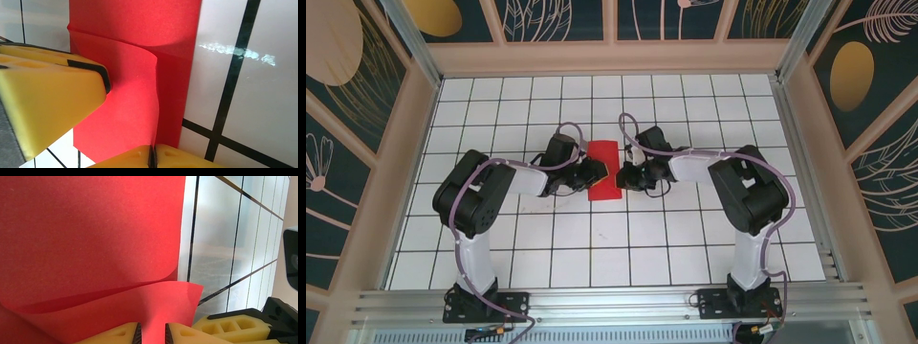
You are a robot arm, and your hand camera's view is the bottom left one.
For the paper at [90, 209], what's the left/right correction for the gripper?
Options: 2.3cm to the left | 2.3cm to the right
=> 2.3cm to the left
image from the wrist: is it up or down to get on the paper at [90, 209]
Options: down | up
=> up
